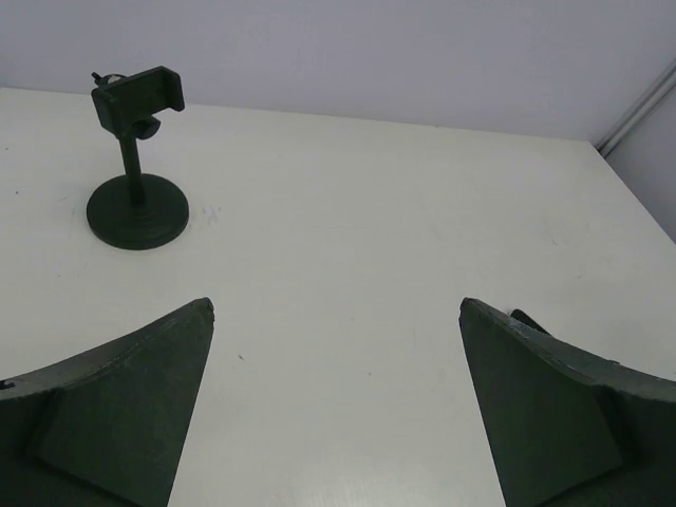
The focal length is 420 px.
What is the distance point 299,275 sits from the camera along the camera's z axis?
19.89 inches

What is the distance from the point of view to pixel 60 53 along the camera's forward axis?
0.555 m

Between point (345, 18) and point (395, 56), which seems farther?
point (395, 56)

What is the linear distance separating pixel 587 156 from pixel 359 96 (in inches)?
20.90

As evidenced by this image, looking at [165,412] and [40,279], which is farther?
[40,279]

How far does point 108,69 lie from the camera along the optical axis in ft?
1.916

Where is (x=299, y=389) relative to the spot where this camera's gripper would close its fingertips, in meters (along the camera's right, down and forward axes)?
(-0.040, 0.114, 0.272)

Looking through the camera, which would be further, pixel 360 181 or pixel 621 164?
pixel 621 164

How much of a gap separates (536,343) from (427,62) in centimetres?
68.5

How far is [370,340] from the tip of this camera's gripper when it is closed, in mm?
337

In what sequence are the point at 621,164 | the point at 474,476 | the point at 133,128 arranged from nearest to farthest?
the point at 133,128, the point at 474,476, the point at 621,164

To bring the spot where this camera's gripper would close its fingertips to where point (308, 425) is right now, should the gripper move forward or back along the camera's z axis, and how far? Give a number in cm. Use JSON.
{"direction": "forward", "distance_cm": 25.3}

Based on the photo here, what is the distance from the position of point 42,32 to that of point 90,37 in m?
0.054

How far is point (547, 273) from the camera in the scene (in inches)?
24.62

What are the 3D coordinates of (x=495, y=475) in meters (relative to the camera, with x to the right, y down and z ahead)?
(0.158, 0.220, 0.419)

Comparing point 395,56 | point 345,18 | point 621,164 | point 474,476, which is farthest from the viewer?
point 621,164

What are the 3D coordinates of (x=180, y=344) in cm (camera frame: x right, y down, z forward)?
(-4.6, 2.4, 11.9)

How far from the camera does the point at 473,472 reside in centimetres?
41.6

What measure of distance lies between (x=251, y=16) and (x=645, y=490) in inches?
25.57

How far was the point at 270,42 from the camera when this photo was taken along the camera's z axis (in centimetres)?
60.2

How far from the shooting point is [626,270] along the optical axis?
680mm

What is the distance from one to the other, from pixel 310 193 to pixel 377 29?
27.2 centimetres

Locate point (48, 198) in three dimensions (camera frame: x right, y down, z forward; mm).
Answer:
(-343, -73, 480)

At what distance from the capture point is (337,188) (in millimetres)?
617

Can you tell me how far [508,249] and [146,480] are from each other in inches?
24.40

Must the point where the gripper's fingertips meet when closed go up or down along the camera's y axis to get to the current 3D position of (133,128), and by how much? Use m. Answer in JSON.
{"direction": "up", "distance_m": 0.141}

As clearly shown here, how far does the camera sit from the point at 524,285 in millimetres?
597
